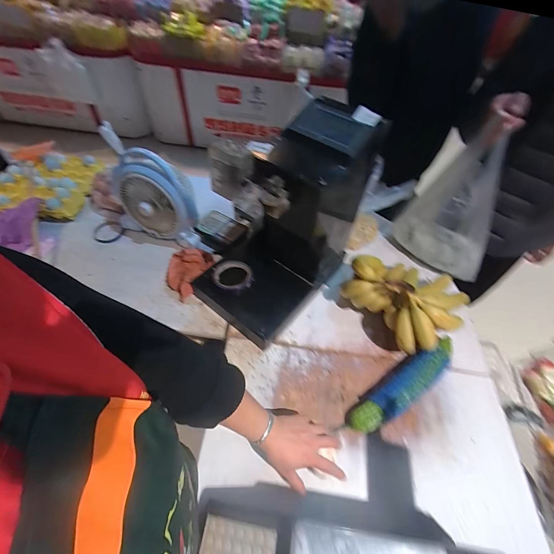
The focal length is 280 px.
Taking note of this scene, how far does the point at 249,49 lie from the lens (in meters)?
1.786

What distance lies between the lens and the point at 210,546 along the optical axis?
423 millimetres

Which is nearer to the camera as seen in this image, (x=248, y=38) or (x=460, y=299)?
(x=460, y=299)

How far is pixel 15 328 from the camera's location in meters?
0.171

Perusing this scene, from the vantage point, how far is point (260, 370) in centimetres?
64.4

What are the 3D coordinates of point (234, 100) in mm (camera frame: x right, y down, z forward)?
(-325, -1332, 2147)

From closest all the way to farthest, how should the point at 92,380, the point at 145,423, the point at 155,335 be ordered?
the point at 92,380, the point at 145,423, the point at 155,335

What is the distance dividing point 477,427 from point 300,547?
44.1 centimetres

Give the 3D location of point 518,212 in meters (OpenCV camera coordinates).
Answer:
(0.636, -0.170, 0.747)

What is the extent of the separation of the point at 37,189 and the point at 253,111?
1.757m

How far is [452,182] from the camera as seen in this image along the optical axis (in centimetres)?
66.8

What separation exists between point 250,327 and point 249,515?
1.087 feet

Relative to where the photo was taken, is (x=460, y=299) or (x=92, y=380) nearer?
(x=92, y=380)

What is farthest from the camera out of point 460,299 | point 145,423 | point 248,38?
point 248,38

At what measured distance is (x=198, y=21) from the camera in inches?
65.86

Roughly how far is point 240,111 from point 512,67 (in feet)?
6.273

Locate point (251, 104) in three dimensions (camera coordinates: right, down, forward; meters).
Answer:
(-0.192, -1.295, 2.130)

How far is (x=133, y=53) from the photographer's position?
2.031 m

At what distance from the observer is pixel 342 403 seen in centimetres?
60.7

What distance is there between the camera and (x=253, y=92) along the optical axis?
201.0 cm

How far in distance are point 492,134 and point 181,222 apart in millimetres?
748

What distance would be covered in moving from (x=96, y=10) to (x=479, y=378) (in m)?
2.871

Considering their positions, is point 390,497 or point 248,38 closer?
point 390,497
